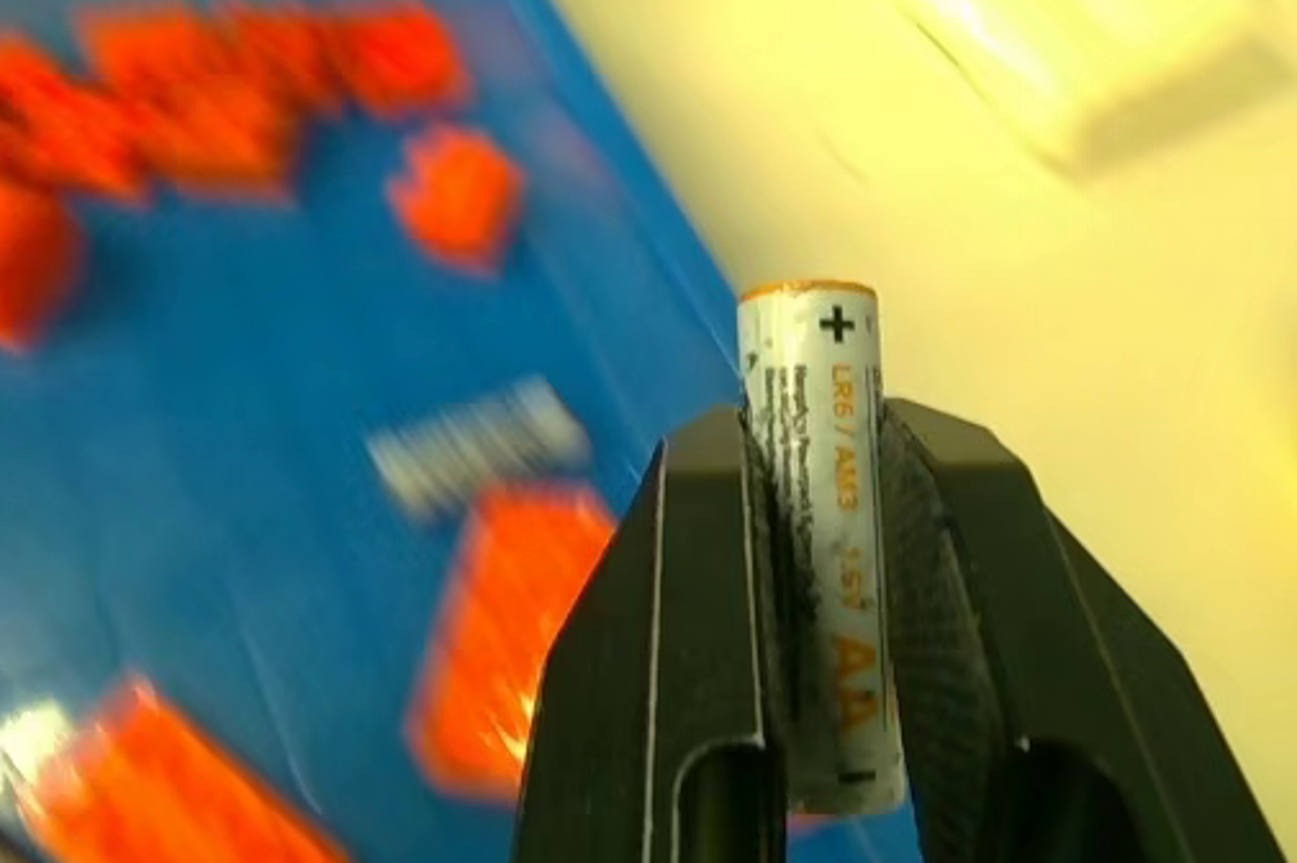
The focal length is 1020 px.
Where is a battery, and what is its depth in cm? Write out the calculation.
Location: (810, 335)
Opposite edges: (806, 280), (837, 814)
Size in the image = sqrt((837 - 806)**2 + (814 - 280)**2) = 535 px
Physical size ~ 4.6 cm
Distance = focal length * physical size / size in the image = 1020 * 4.6 / 535 = 8.8 cm
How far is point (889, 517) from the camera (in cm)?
8.7
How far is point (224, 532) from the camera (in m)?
0.228
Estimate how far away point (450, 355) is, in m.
0.258
